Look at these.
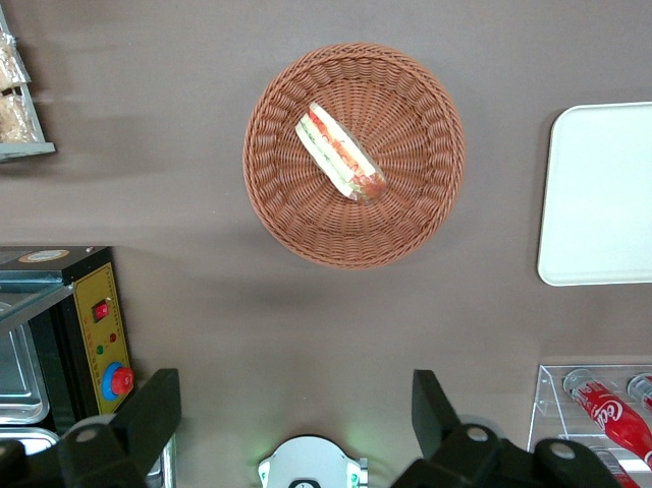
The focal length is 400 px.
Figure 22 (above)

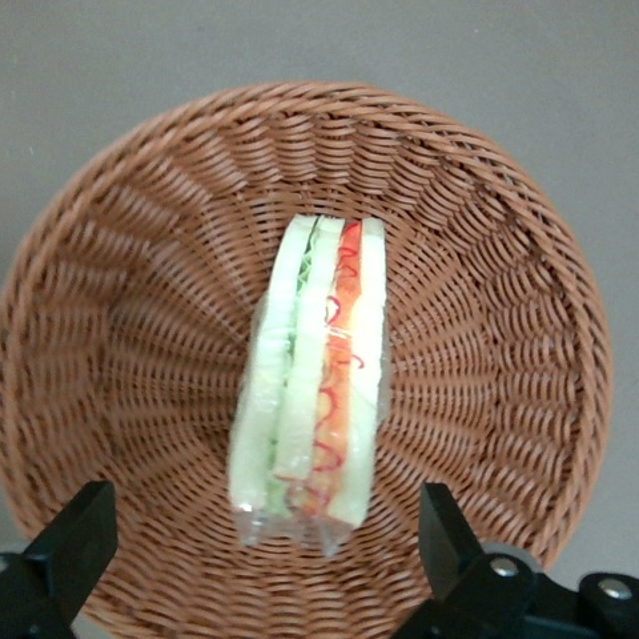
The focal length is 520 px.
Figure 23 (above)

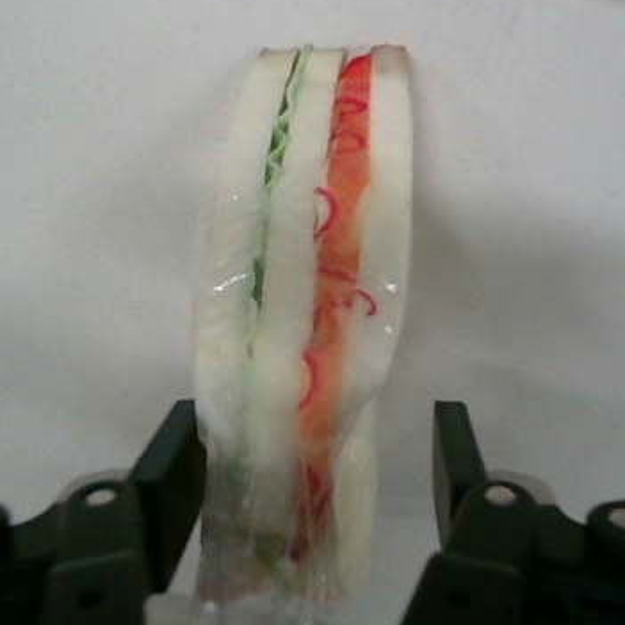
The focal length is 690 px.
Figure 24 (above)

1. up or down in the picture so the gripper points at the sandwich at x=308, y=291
Shift up, then it points at the sandwich at x=308, y=291.
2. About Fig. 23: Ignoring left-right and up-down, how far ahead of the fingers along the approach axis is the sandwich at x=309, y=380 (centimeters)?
The sandwich at x=309, y=380 is 3.5 cm ahead.
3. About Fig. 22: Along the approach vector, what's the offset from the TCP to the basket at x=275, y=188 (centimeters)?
I'd say 42.3 cm.
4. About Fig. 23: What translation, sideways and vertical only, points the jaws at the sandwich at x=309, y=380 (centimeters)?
Go 1.2 cm right and 2.7 cm up.
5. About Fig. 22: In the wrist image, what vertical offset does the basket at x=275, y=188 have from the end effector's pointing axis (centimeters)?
Target offset 7.1 cm up.
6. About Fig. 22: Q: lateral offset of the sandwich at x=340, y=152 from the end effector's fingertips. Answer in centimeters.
2.8 cm right, approximately.
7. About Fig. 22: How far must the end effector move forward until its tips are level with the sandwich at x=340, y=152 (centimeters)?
The sandwich at x=340, y=152 is 33.6 cm ahead.
